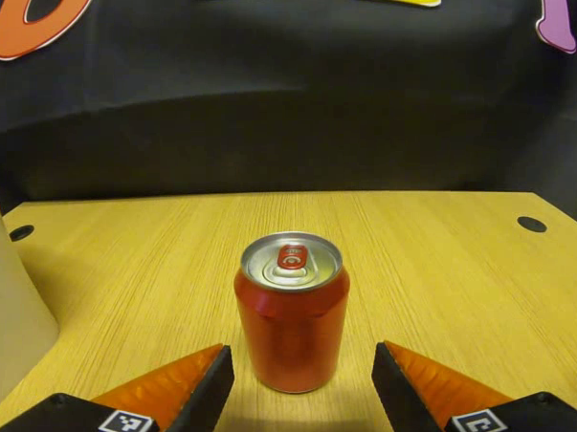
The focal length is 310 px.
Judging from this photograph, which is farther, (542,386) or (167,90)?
(167,90)

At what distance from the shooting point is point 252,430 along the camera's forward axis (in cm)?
14.8

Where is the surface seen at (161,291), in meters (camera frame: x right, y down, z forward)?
(-0.128, 0.083, 0.278)

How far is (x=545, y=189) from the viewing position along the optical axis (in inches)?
18.16

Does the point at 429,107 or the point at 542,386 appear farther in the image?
the point at 429,107

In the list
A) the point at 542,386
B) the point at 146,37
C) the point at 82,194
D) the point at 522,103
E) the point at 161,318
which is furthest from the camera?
the point at 82,194

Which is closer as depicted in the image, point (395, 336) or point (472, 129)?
point (395, 336)

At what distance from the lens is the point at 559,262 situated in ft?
0.931

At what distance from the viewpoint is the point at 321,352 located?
15.9cm

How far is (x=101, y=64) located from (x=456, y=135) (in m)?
0.546

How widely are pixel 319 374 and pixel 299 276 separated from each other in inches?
3.36

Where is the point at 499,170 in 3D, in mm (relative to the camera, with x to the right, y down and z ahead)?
(371, -96, 444)

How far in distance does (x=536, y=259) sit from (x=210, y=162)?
18.82 inches

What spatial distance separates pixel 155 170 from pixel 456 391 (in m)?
0.469

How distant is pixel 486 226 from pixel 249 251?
0.364m

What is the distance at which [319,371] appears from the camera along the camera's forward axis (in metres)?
0.168

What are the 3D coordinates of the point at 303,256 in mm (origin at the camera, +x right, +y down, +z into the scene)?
(8, 24, 156)

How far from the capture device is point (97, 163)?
419 millimetres

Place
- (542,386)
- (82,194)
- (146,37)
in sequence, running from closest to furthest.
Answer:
(542,386)
(146,37)
(82,194)

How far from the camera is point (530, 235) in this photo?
342 millimetres

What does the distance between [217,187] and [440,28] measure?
42.8cm

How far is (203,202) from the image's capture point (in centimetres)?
45.7

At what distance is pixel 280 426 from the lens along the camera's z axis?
15.1 centimetres
